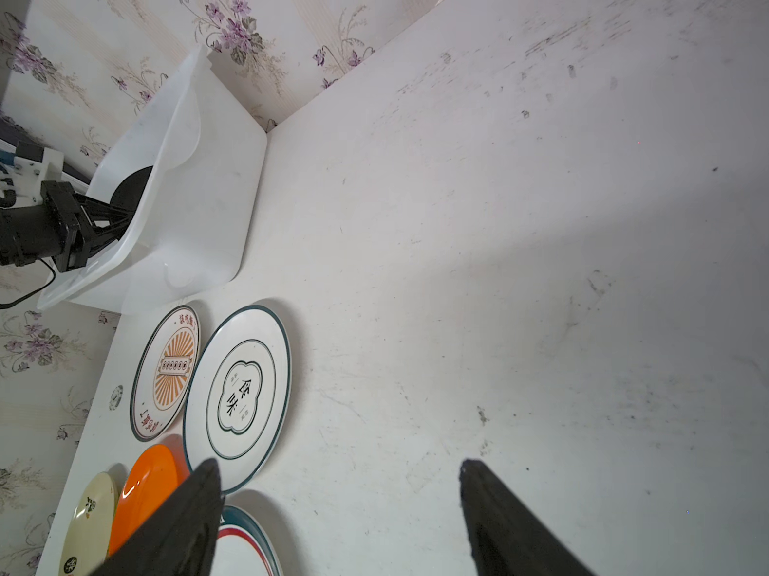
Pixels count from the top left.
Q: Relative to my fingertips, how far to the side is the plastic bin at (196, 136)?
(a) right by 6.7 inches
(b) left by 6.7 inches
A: (b)
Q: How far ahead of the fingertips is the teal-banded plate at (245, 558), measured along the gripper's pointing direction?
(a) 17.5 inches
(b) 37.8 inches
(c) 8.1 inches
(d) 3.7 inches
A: (d)
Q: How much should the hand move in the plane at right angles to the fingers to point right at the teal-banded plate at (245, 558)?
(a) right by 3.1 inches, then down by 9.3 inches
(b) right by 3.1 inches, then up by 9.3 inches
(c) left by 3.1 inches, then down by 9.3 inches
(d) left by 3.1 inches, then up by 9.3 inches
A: (c)
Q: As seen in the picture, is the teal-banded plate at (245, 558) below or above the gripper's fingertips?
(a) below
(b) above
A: (a)
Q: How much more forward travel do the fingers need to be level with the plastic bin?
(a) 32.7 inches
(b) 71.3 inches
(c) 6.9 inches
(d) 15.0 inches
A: (d)
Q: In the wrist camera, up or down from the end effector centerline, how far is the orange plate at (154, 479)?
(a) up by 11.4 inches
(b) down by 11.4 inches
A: (b)
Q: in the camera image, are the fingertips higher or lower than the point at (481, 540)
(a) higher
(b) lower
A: (a)
